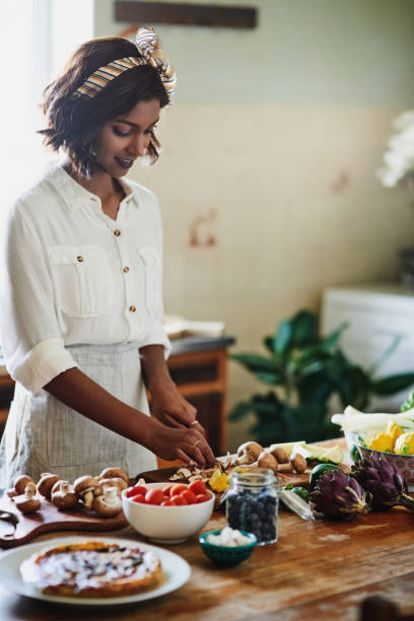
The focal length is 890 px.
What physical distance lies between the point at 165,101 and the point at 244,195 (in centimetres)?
202

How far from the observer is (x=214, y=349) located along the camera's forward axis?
3432mm

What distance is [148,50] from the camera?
2094 mm

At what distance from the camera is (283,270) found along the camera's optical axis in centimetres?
434

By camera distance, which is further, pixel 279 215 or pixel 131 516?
pixel 279 215

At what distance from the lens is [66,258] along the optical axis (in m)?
2.06

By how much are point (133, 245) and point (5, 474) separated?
0.66 metres

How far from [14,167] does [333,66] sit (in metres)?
1.66

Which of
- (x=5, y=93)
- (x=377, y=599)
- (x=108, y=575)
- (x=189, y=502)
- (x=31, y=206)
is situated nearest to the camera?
(x=377, y=599)

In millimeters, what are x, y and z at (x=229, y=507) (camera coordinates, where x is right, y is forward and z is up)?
(39, 1512, -335)

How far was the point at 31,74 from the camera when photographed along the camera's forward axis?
3.68 m

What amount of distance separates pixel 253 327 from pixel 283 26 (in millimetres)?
1410

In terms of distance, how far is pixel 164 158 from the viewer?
151 inches

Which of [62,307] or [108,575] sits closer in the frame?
[108,575]

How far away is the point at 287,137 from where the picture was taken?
13.9 ft

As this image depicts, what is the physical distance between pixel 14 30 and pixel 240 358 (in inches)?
66.3

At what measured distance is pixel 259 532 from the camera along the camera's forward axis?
151 centimetres

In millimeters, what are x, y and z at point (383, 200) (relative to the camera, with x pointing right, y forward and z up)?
(927, 4688, 580)

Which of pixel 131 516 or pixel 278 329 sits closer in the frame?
pixel 131 516

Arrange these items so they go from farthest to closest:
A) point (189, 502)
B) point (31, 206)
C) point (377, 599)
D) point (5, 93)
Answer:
1. point (5, 93)
2. point (31, 206)
3. point (189, 502)
4. point (377, 599)

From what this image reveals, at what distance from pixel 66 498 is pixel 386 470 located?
627 millimetres

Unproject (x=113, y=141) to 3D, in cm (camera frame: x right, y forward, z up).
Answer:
(-21, 202, 38)

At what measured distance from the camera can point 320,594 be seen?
133cm
